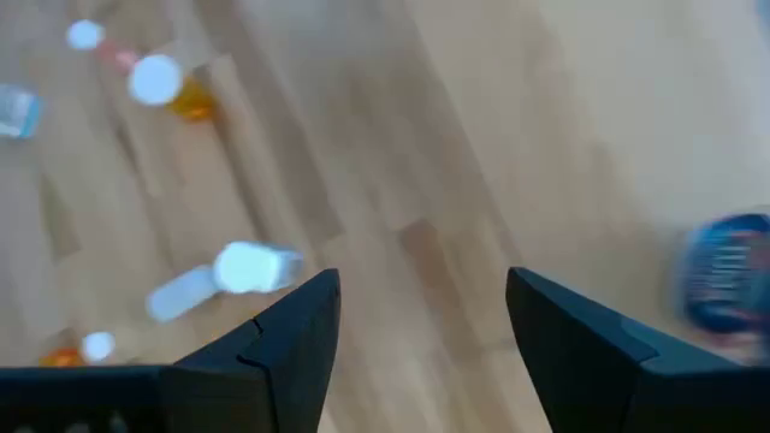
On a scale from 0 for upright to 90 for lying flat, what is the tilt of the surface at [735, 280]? Around 0 deg.
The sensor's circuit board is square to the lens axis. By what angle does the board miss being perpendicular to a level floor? Around 84 deg.
